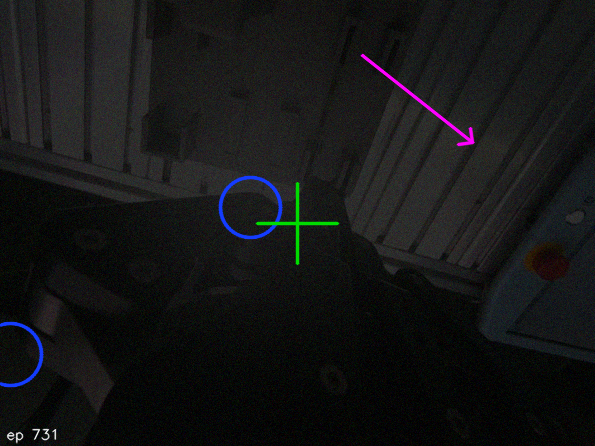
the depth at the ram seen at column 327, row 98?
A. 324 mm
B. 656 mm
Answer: A
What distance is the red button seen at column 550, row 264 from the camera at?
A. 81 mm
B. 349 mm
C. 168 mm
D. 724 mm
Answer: B
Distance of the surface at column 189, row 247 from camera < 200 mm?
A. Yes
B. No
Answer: A
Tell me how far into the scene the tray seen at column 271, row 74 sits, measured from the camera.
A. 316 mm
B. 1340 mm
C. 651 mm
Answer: A
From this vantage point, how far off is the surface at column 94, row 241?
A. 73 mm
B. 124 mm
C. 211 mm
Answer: A
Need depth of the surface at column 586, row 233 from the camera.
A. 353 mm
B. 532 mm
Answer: A
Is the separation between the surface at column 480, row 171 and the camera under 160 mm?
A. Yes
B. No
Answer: B
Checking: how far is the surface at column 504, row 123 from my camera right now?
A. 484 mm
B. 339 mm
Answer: B
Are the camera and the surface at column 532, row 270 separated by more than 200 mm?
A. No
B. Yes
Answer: B
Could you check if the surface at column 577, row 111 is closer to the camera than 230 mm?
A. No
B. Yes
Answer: A
